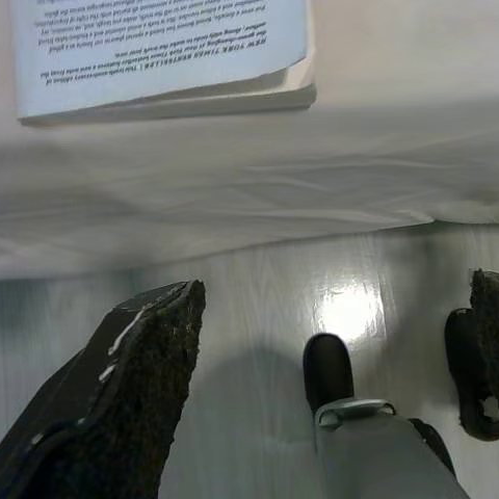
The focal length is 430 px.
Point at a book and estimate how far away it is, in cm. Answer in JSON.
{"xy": [160, 52], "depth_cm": 20.3}
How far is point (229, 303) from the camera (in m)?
0.642
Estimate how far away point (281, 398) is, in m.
0.629
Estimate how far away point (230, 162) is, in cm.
24.5
